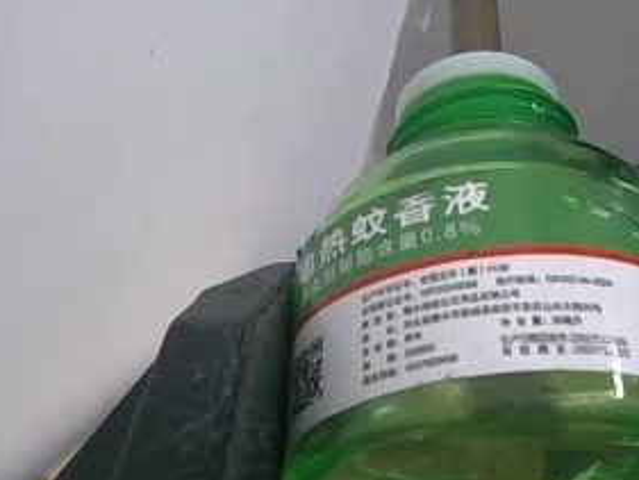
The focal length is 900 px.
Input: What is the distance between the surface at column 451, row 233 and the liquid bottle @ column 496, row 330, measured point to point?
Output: 10 mm
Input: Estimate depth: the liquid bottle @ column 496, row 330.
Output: 70 mm
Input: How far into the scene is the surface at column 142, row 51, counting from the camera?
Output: 393 mm
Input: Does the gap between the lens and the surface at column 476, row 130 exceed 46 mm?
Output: yes
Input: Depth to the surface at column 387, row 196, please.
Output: 82 mm
